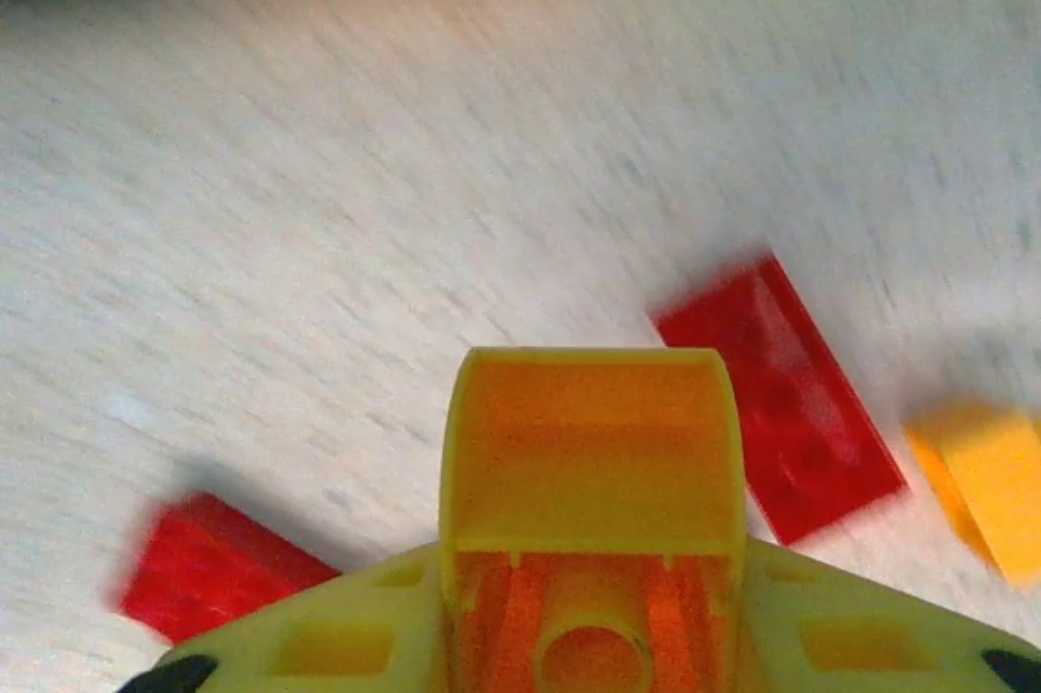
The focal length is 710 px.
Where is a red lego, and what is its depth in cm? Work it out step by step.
Pixel: (780, 400)
Edges: (711, 282), (845, 515)
Apparent span = sqrt((845 - 711)^2 + (515 - 282)^2) = 269 px
Real span: about 6.1 cm
Depth = focal length * real span / apparent span = 710 * 6.1 / 269 = 16.1 cm
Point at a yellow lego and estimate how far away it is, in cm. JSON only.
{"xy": [590, 452], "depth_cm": 7.8}
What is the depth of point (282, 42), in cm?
20.2
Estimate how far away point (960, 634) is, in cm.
6.5
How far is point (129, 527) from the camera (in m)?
0.21
